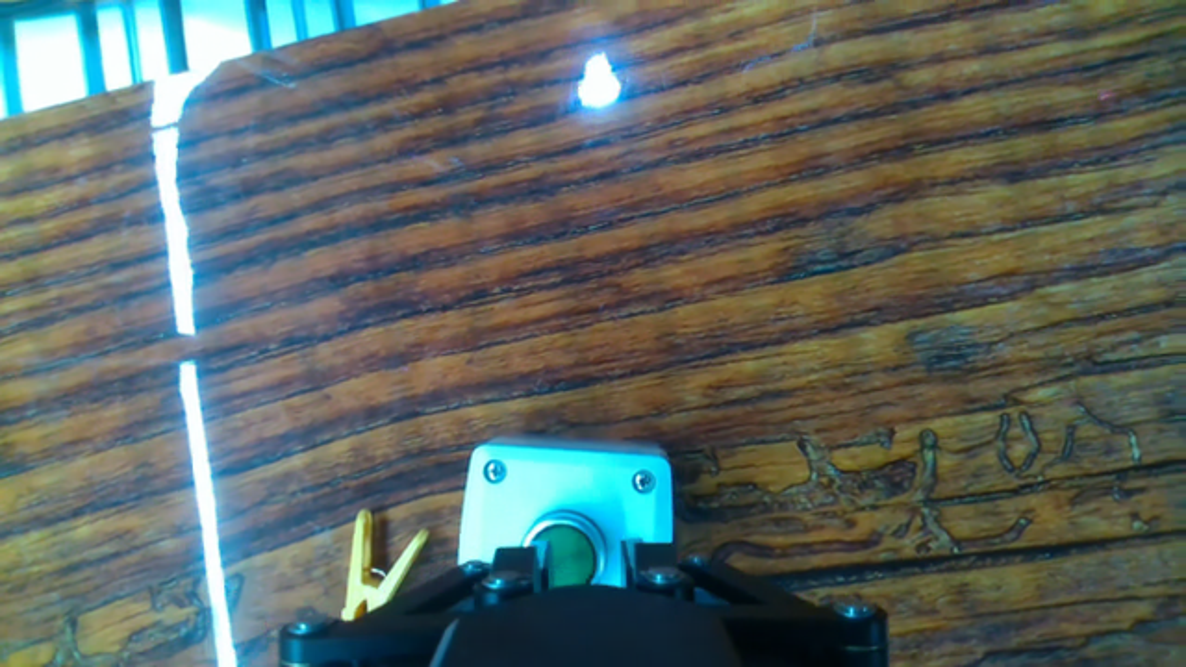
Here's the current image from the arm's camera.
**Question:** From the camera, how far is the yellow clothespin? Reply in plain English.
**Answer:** That's 35.9 cm.

